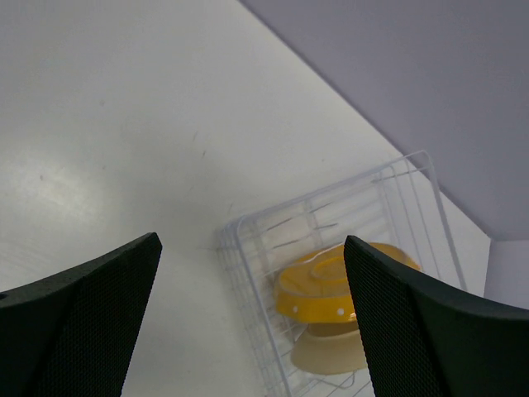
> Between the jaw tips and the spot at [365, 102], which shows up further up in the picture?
the spot at [365, 102]
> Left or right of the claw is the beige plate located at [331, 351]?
right
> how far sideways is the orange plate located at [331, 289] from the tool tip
right by 8.5 cm
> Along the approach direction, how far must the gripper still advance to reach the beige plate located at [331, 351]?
1.4 cm
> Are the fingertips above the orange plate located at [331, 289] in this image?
yes
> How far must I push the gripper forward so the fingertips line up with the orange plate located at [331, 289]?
8.1 cm
